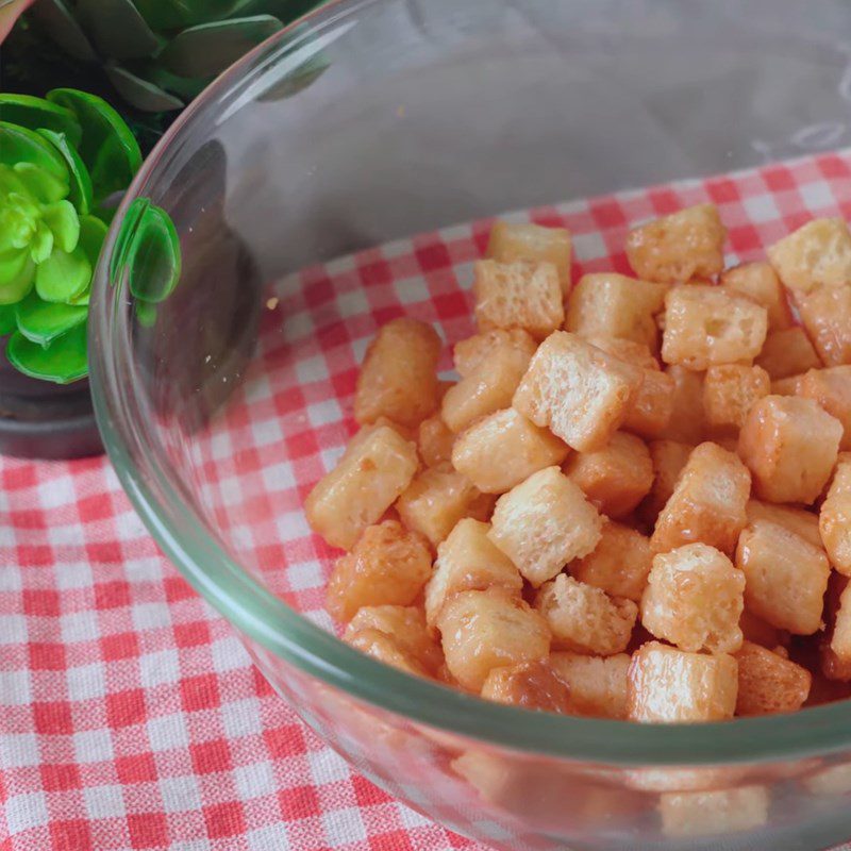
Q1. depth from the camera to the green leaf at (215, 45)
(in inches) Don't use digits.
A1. Sixteen inches

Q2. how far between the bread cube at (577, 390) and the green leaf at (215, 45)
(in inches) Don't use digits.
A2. Four inches

